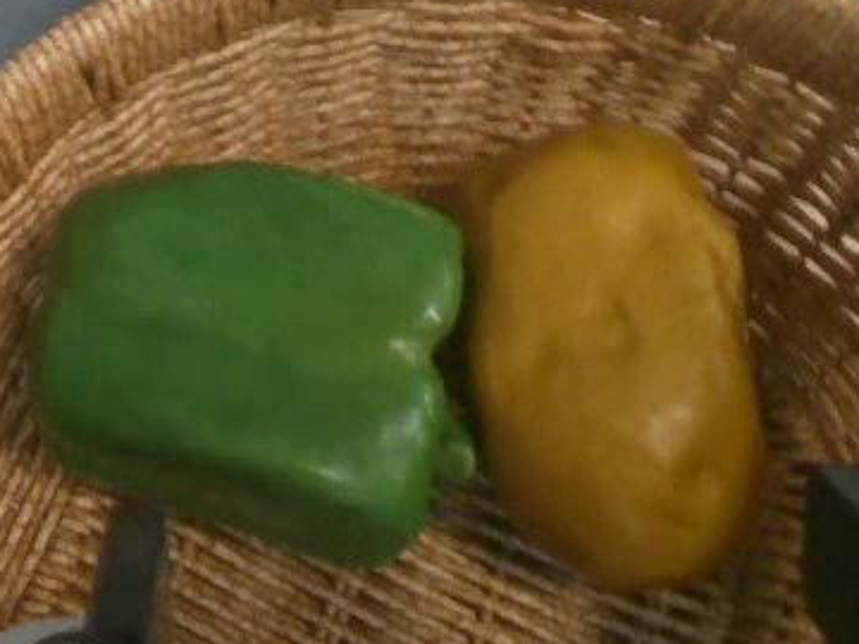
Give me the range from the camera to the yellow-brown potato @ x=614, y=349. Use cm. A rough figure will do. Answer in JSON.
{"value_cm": 27}
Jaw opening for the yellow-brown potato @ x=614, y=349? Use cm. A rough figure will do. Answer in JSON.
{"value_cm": 5}
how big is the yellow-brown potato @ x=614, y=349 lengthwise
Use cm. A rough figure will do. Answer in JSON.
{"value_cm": 9}
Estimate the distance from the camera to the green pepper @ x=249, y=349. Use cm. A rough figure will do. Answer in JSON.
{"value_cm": 25}
